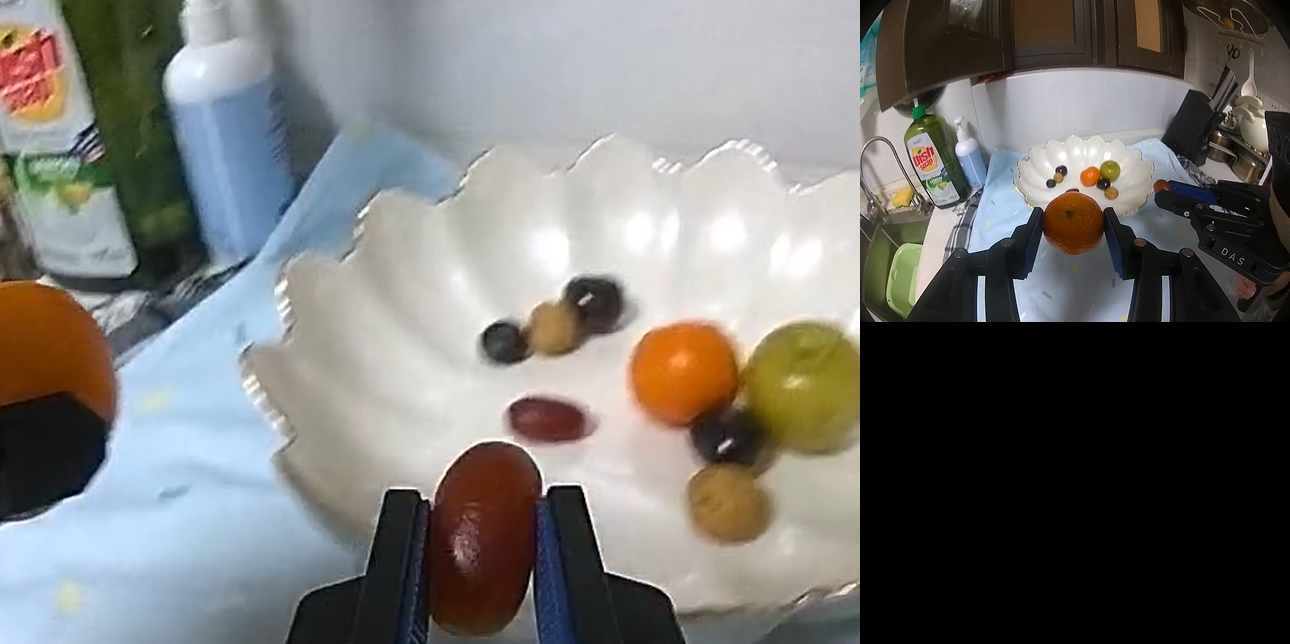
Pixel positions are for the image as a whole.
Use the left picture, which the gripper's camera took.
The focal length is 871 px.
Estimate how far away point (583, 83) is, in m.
0.436
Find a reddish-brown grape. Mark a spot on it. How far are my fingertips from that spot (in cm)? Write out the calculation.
Where the fingertips would meet: at (489, 517), depth ≈ 12.9 cm
Reddish-brown grape: at (485, 538), depth ≈ 11.5 cm
Forward = object depth − fingertip depth = 11.5 − 12.9 = -1.4 cm
Right of the fingertips ≈ -0.1 cm
Down from the fingertips ≈ -0.1 cm
Distance = √(forward² + right² + down²) = √((-1.4)² + (-0.1)² + (-0.1)²) = 1.4 cm
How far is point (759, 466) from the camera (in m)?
0.307
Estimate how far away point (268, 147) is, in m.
0.461
